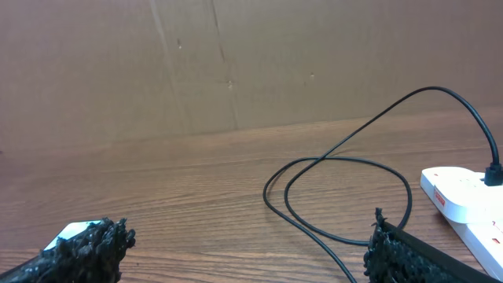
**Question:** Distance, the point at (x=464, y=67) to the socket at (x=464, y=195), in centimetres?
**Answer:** 40 centimetres

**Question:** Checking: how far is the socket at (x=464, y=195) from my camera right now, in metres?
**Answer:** 0.26 metres

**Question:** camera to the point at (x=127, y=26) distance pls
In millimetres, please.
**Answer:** 596 millimetres

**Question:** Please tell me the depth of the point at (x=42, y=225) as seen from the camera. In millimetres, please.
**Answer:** 440 millimetres

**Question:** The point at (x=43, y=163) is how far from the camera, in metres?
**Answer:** 0.70 metres

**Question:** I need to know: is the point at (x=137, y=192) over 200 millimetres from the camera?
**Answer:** yes

